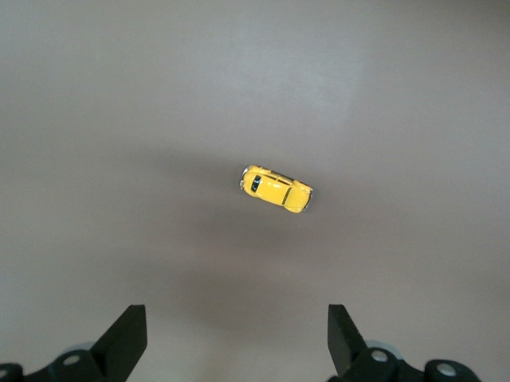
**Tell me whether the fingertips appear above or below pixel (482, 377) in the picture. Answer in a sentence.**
In the picture, the fingertips are above pixel (482, 377).

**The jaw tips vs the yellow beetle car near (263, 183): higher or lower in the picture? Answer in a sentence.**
The jaw tips are lower in the picture.

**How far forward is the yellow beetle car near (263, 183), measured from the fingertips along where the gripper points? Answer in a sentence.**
For the fingertips to be even with the yellow beetle car near (263, 183), the arm must advance 0.31 meters.

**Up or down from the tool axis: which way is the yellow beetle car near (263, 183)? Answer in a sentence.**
In the gripper's frame, pointing straight at the yellow beetle car near (263, 183) requires the gripper to move up.

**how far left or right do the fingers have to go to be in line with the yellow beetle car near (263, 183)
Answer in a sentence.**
Measured left/right from the fingertips, the yellow beetle car near (263, 183) sits 0.02 meters to the right.

